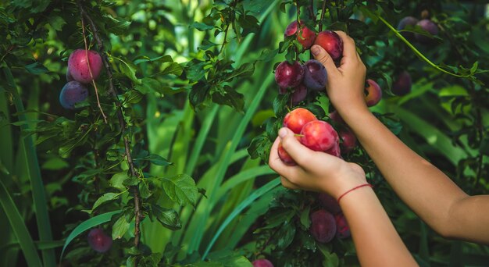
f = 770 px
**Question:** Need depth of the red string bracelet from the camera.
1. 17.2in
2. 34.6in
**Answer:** 2.

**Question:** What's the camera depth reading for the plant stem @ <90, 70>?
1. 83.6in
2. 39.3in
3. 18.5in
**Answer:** 2.

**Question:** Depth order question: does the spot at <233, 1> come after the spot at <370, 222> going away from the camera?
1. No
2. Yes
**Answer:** 2.

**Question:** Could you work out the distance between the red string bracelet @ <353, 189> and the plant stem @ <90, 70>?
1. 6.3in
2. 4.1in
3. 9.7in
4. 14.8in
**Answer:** 4.

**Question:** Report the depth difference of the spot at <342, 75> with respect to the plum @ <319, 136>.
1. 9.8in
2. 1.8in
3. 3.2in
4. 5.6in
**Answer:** 4.

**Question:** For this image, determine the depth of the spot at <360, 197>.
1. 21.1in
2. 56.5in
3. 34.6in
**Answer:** 3.

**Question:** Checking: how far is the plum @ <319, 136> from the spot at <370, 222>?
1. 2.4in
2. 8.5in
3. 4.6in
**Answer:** 3.

